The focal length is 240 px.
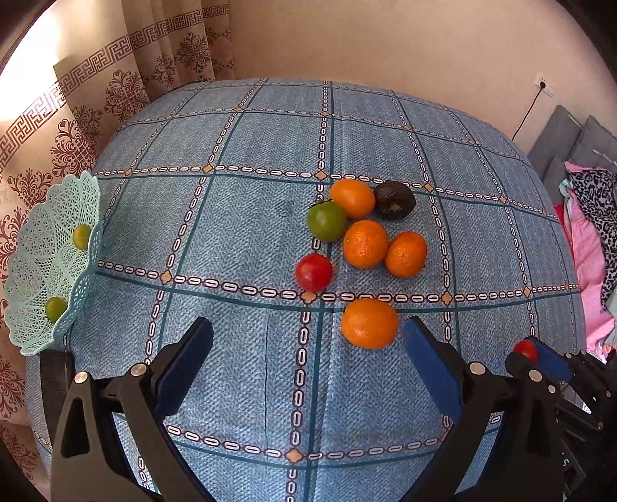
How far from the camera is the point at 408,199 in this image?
199 mm

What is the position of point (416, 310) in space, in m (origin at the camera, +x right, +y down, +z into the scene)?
(0.094, 0.048, 0.182)

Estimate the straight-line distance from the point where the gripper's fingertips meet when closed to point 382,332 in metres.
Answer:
0.059

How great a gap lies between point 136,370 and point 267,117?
0.322 metres

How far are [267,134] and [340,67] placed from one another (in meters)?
0.843

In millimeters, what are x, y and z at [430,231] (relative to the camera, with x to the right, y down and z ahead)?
(125, -22, 214)

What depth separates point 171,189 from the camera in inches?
8.95

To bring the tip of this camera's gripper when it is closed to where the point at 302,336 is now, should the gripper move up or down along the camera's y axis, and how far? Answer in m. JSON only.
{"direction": "down", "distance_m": 0.028}

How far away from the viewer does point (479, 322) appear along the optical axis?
174 millimetres

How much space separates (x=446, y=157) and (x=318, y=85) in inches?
10.42

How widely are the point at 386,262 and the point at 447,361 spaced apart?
11.8 centimetres

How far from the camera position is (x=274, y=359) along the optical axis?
163mm

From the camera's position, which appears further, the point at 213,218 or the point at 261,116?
the point at 261,116

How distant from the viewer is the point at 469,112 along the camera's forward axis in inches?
31.82

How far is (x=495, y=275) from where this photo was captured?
192mm

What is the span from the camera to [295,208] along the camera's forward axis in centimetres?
22.3

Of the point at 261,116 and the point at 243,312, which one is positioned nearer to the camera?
the point at 243,312

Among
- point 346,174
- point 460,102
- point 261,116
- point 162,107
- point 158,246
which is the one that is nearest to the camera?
point 158,246

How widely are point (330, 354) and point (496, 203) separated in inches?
11.12

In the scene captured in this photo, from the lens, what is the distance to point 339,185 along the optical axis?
0.203 m

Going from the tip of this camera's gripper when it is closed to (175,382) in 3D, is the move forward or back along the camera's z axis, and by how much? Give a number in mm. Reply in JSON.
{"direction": "back", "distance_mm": 62}

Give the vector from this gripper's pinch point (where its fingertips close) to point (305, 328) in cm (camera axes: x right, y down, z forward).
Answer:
(0.0, 2.2, 4.3)

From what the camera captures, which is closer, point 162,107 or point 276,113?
point 276,113

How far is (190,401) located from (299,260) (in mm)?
149

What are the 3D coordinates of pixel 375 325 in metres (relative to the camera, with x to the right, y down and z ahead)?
(0.047, 0.049, 0.150)

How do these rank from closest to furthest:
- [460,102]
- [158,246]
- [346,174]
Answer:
[158,246]
[346,174]
[460,102]

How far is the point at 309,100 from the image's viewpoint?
1.054 ft
